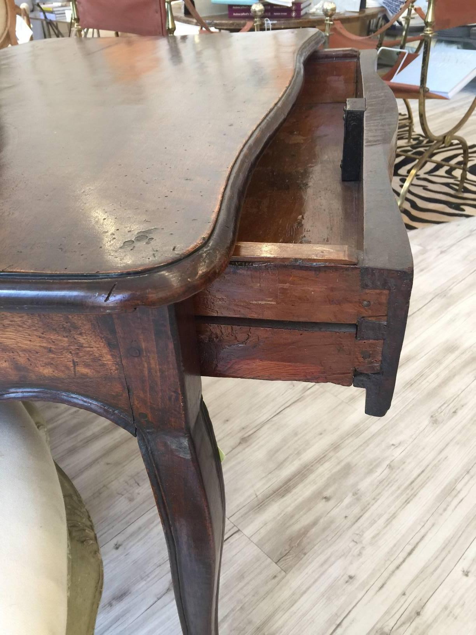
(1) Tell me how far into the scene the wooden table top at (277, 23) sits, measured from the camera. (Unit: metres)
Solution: around 3.41 meters
